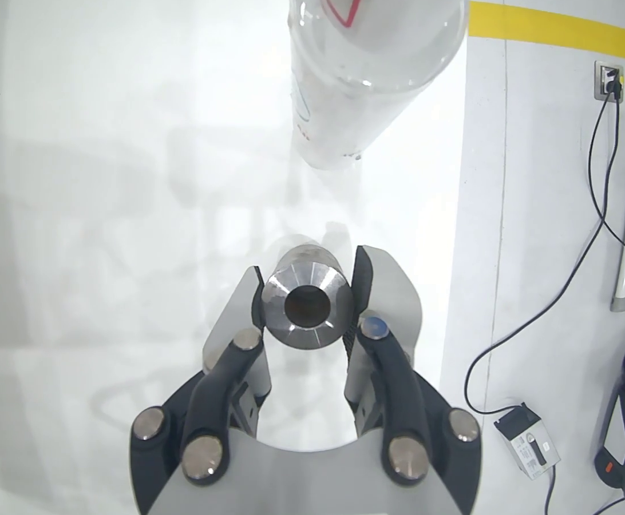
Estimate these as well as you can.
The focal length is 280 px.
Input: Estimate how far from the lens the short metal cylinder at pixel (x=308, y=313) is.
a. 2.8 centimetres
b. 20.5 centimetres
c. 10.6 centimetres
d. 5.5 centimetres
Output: c.
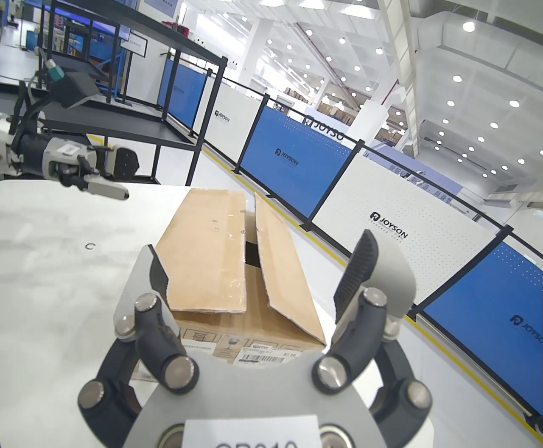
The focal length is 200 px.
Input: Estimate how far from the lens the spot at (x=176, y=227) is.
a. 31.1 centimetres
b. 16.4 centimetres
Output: a.
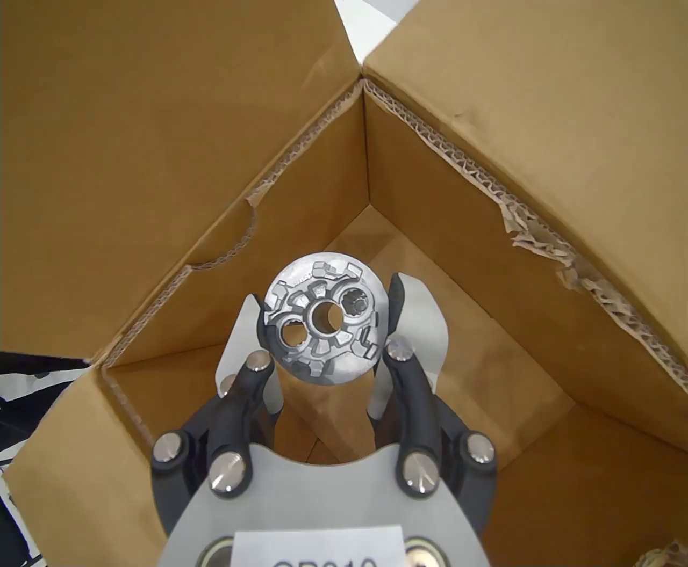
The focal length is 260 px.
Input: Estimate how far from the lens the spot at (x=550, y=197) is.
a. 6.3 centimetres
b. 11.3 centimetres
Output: b.
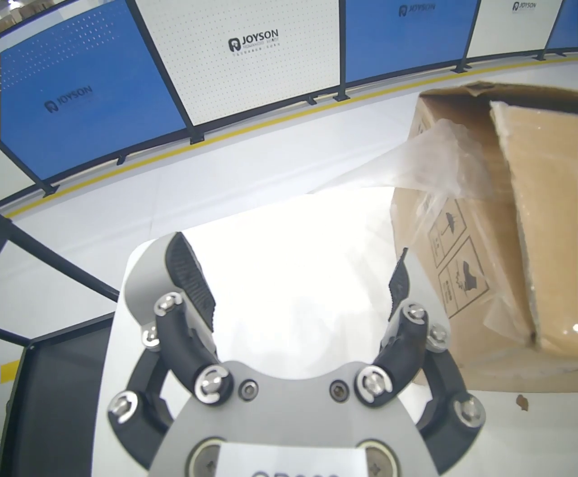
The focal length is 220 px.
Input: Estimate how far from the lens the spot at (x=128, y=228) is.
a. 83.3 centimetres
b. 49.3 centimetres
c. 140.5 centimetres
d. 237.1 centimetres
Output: c.
